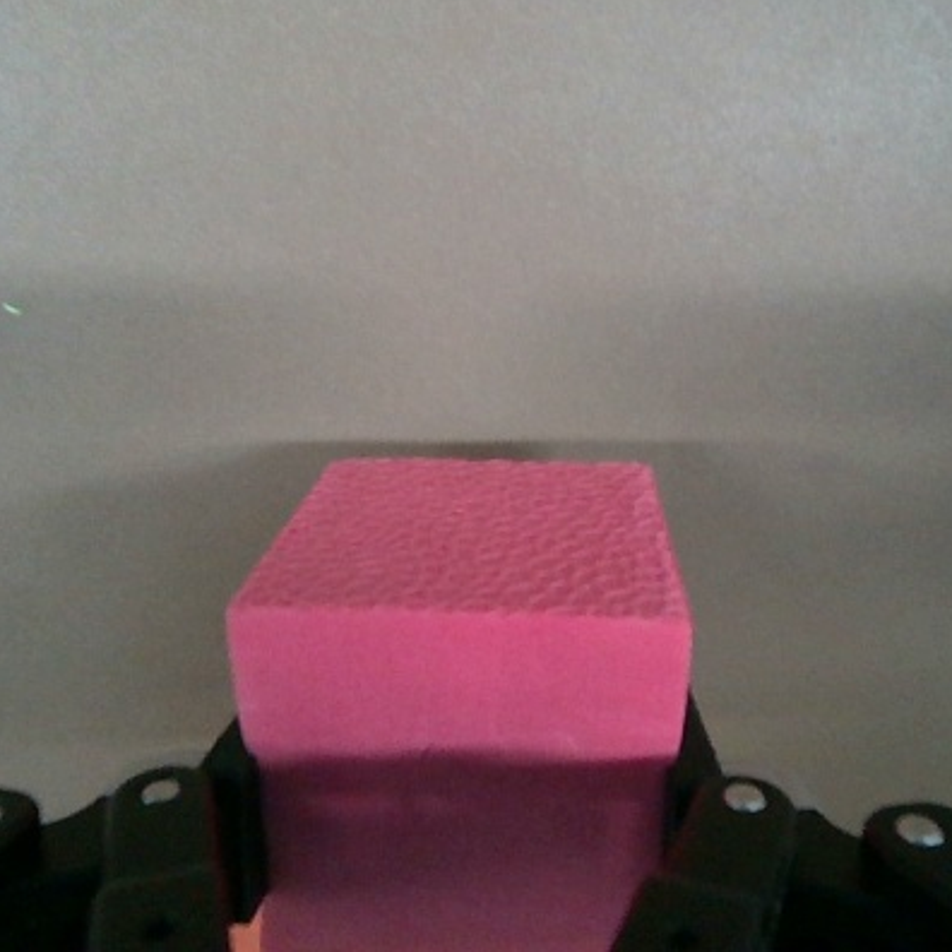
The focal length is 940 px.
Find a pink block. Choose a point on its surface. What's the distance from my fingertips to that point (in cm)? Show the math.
Where the fingertips would meet: at (477, 737), depth ≈ 16.4 cm
Pink block: at (462, 633), depth ≈ 11.6 cm
Ahead = object depth - fingertip depth = 11.6 - 16.4 = -4.8 cm
Right of the fingertips ≈ 0.1 cm
Down from the fingertips ≈ -3.1 cm
Distance = √(ahead² + right² + down²) = √((-4.8)² + 0.1² + (-3.1)²) = 5.7 cm
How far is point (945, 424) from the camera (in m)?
0.230
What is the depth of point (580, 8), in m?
0.202
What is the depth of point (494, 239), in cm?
21.0
